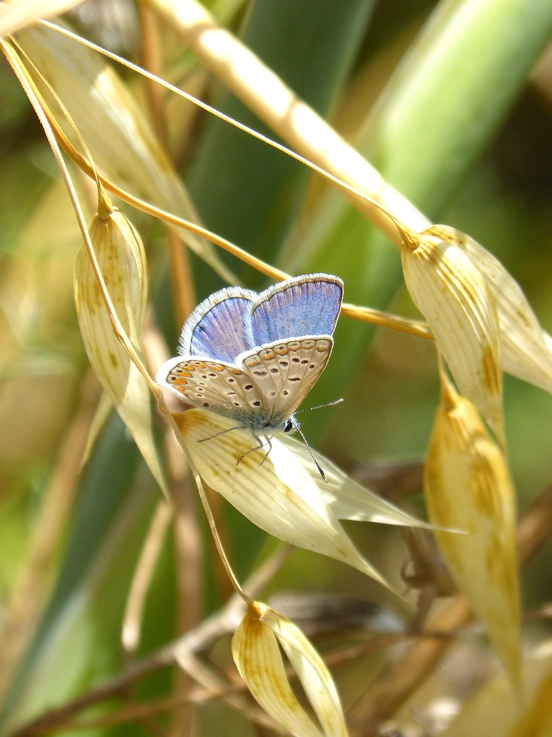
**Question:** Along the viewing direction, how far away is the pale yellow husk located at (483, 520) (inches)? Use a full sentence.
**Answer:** Along the camera's viewing axis, the pale yellow husk located at (483, 520) is 3.5 in out.

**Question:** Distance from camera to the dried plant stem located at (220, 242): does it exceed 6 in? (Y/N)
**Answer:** N

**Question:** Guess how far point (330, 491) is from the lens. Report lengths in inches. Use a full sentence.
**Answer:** Relative to the camera, point (330, 491) sits at a depth of 3.0 in.

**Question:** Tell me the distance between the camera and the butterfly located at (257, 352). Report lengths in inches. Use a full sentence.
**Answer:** The butterfly located at (257, 352) lies at roughly 3.3 in from the camera.

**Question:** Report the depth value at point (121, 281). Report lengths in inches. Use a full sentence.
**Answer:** In camera coordinates, point (121, 281) has a depth of 3.0 in.

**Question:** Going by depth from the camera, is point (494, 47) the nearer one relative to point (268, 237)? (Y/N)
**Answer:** Y

